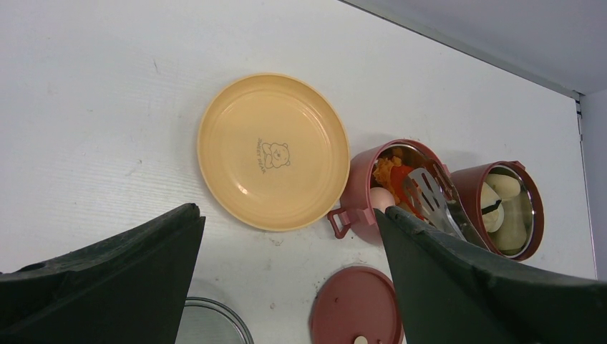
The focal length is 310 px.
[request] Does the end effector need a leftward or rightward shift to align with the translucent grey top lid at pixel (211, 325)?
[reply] left
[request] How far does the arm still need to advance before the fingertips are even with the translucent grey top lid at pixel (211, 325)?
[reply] 0.6 cm
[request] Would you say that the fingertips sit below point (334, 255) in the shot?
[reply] no
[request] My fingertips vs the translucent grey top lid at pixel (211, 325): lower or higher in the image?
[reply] higher
